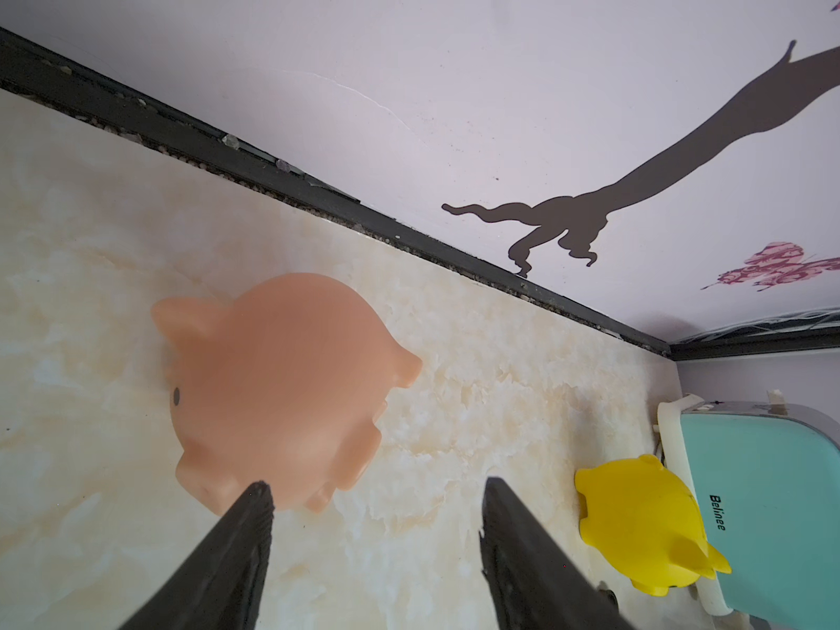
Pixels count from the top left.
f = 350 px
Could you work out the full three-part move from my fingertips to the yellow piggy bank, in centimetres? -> About 27.1 centimeters right, 25.8 centimeters down and 15.6 centimeters forward.
